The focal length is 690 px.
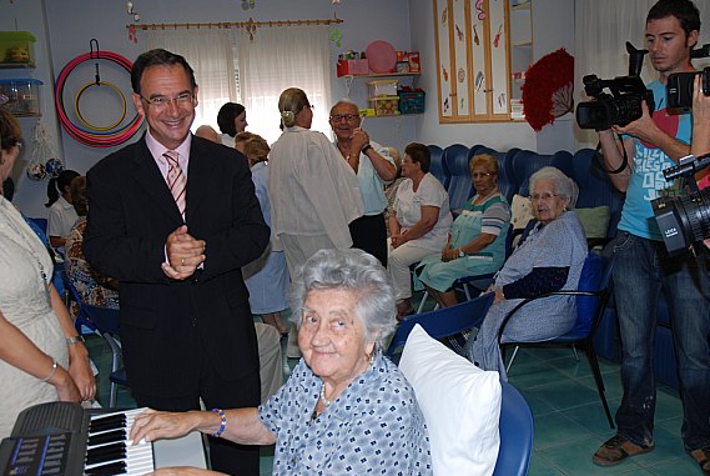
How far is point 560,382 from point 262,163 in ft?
6.95

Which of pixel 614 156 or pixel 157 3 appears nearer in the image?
pixel 614 156

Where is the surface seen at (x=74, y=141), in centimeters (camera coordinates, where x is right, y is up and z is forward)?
(-300, 102, 732)

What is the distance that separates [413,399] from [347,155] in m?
2.87

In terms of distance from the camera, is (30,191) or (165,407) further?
(30,191)

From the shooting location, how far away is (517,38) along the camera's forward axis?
18.9ft

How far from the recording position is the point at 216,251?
191cm

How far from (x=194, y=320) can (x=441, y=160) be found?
5.07 metres

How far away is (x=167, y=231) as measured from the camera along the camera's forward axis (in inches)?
77.8

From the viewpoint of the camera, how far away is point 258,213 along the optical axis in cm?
211

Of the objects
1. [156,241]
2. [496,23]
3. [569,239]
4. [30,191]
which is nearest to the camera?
[156,241]

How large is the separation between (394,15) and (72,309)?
5.32m

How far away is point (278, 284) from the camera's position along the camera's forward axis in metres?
4.21

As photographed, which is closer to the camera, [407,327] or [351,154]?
[407,327]

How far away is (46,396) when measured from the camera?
70.5 inches

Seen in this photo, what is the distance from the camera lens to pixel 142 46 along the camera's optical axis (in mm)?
7420

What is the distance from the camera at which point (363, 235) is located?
4114 mm

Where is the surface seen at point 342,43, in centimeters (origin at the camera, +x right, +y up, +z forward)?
(-14, 224, 795)

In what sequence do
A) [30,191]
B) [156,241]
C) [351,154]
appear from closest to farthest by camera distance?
1. [156,241]
2. [351,154]
3. [30,191]

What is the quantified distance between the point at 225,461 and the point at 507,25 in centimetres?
476

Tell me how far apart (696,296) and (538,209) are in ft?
3.16

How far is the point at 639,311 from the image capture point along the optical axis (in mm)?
2651

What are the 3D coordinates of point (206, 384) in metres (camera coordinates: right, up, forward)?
(-0.44, -0.43, 2.04)
